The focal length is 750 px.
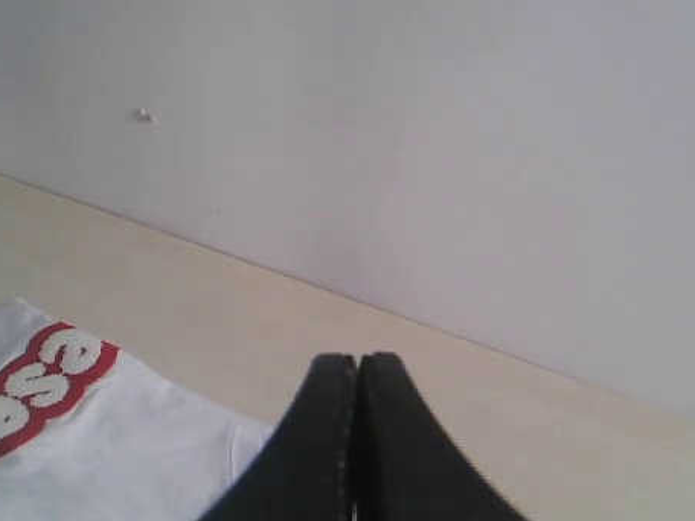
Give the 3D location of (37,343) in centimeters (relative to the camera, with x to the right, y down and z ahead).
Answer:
(-23.8, 6.3, 59.0)

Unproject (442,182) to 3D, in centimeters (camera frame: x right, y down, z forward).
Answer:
(8.0, -6.6, 62.6)

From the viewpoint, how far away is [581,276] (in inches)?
24.39

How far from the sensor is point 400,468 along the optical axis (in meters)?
0.09

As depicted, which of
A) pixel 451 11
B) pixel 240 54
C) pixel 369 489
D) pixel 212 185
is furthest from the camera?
pixel 212 185

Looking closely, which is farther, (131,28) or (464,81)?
(131,28)

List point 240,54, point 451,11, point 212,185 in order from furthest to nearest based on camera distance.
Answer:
1. point 212,185
2. point 240,54
3. point 451,11

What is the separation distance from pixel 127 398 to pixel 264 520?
0.53m

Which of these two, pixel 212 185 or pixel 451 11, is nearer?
pixel 451 11

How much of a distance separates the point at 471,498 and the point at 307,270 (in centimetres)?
66.4

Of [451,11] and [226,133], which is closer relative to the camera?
[451,11]

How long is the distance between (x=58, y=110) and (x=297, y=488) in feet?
2.55

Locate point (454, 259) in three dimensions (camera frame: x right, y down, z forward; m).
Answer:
(0.095, -0.001, 0.662)

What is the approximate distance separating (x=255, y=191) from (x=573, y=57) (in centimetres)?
32.4

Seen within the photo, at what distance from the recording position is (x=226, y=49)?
649 mm

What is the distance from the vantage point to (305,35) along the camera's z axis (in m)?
0.61

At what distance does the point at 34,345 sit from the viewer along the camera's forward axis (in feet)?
1.93

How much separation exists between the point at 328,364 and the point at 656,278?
0.54m

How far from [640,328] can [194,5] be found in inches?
18.33

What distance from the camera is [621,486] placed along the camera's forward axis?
1.919 feet

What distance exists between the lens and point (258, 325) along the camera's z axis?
0.68 meters

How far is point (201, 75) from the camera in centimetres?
67.5

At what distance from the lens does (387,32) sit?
0.58m
